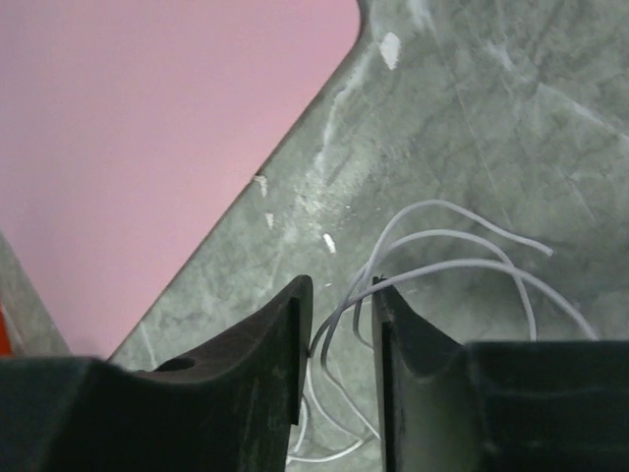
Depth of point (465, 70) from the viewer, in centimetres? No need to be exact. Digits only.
13

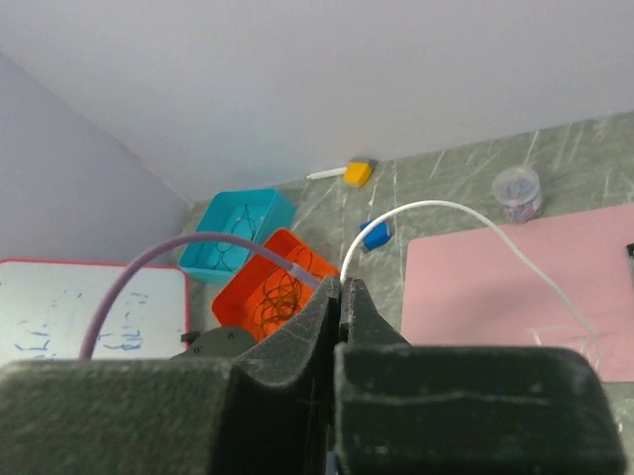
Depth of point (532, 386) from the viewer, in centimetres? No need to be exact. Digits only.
3

